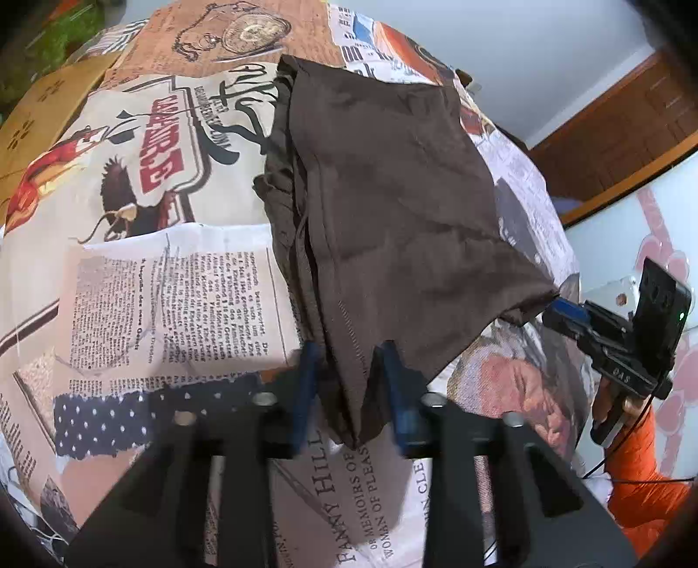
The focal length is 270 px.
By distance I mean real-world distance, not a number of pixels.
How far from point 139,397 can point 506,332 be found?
0.868 feet

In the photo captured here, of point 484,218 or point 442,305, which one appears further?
point 484,218

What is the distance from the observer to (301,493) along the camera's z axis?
3.69 inches

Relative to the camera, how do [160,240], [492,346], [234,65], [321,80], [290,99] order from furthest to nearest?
[234,65] → [321,80] → [290,99] → [492,346] → [160,240]

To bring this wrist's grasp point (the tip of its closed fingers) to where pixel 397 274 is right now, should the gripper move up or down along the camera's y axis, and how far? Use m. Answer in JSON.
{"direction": "up", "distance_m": 0.039}

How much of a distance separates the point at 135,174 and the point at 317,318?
18.1cm

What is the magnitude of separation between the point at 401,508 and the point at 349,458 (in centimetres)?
4.2

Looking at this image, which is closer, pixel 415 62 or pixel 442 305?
pixel 442 305

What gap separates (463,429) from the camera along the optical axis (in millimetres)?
62

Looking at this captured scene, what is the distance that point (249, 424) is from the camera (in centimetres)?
6.4

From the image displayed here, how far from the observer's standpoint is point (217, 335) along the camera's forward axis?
12.7 cm

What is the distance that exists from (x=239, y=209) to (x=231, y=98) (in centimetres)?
18.7

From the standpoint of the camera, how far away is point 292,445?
62 mm

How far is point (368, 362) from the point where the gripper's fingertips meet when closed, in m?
0.01

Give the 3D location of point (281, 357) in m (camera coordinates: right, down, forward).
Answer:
(-0.035, 0.039, 0.131)

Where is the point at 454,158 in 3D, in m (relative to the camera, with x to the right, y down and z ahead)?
(0.112, -0.133, 0.251)

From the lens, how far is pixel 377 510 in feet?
0.31

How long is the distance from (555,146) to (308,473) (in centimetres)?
247.6

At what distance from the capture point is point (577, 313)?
177 millimetres

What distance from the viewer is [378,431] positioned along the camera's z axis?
113mm

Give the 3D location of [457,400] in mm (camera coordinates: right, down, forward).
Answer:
(61, 67, 133)

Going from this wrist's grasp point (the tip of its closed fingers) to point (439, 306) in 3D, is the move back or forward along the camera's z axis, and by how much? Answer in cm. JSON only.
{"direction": "forward", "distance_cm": 2.9}

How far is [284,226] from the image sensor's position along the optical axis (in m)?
0.16

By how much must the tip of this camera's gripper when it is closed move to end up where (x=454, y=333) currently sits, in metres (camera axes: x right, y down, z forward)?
(0.063, -0.004, 0.020)

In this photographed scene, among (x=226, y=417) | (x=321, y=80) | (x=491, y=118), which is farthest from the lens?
(x=491, y=118)

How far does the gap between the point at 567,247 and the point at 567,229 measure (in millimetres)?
1099

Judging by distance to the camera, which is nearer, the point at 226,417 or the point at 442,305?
the point at 226,417
